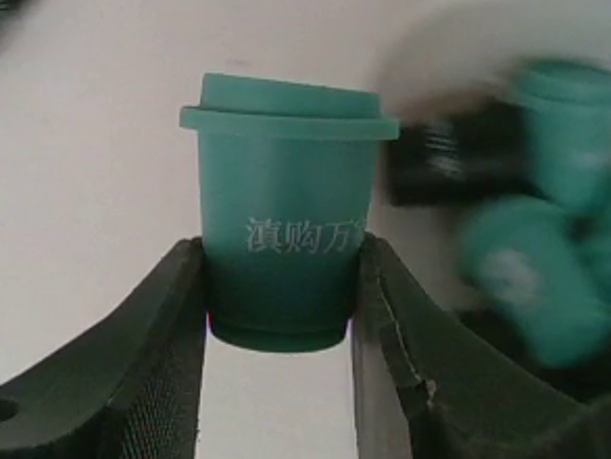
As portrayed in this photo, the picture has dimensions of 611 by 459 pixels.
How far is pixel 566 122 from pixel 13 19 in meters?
0.189

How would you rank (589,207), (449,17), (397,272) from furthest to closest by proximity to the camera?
(589,207) > (449,17) > (397,272)

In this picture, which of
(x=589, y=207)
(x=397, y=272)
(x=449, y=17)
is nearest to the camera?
(x=397, y=272)

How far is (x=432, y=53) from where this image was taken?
0.777 ft

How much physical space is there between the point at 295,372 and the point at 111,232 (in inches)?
2.91

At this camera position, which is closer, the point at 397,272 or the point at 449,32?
the point at 397,272

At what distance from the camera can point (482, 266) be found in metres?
0.240

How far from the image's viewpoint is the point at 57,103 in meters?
0.275

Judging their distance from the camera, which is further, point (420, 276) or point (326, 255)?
point (420, 276)

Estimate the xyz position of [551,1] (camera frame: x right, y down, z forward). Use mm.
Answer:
(69, -65, 228)

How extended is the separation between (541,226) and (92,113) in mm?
150

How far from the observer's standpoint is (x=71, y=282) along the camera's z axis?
0.260 m

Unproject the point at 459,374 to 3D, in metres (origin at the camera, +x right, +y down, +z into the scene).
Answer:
(0.016, 0.015, 0.088)

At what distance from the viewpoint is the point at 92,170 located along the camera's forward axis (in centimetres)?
27.0

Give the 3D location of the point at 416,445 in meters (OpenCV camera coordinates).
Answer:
(0.009, 0.017, 0.068)

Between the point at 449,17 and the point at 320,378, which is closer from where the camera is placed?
the point at 449,17

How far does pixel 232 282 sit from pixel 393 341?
0.043 meters

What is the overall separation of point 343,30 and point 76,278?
12.5 centimetres

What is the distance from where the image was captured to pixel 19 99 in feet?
0.901

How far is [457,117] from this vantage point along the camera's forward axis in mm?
252

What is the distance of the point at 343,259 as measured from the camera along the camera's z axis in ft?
0.445

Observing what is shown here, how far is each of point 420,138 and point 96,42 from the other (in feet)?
0.389

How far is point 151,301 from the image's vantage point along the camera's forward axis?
4.38 inches
